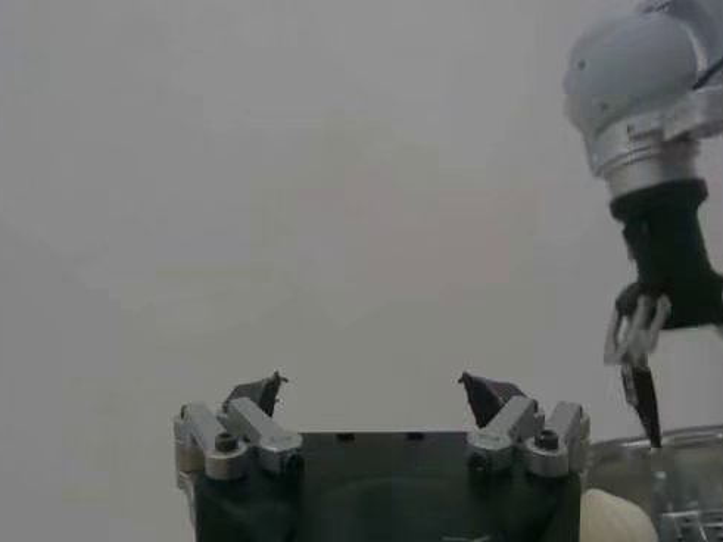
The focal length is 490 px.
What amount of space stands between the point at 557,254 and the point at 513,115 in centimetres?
22.8

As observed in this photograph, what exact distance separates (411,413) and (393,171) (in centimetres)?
35.6

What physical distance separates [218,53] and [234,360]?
440mm

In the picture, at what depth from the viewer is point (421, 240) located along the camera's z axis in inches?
28.85

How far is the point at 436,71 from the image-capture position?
74.8 cm

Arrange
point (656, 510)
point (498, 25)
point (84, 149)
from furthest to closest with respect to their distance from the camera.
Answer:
1. point (498, 25)
2. point (84, 149)
3. point (656, 510)

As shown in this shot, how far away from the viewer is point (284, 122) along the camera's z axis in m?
0.706

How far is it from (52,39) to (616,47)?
0.704 metres

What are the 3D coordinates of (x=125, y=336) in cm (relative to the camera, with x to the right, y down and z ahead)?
(-32.3, 9.0, 65.2)

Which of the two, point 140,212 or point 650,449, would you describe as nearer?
point 650,449

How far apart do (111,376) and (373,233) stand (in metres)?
0.416

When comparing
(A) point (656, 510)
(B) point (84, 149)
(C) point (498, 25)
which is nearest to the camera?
(A) point (656, 510)

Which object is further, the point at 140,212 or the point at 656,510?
the point at 140,212

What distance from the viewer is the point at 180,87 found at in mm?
682

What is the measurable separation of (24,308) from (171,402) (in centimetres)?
23.4

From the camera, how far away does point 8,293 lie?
0.630 meters

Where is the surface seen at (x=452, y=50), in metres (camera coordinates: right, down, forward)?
(0.141, -0.340, 0.753)

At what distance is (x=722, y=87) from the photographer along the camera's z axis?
302 millimetres

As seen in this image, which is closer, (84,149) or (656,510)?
(656,510)

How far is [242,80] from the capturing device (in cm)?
69.8

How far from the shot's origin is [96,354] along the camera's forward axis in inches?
25.37

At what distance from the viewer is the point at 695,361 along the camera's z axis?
2.522 feet

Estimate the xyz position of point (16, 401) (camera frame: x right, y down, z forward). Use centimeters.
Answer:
(-45.8, 17.3, 62.3)
